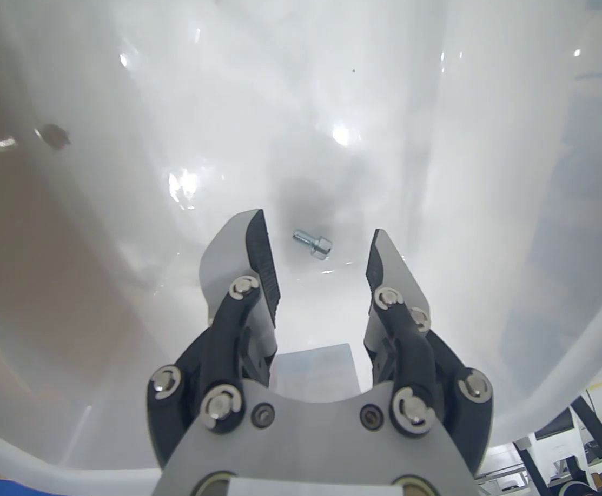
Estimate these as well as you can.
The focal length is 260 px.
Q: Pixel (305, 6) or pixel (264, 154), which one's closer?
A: pixel (305, 6)
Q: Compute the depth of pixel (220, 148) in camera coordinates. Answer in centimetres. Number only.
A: 12.0
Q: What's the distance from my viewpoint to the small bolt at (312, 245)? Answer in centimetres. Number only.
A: 15.1
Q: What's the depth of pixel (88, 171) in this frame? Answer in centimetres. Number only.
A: 12.1
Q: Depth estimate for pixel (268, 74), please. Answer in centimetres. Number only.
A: 10.3
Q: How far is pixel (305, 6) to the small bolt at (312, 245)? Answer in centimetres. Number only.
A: 10.9
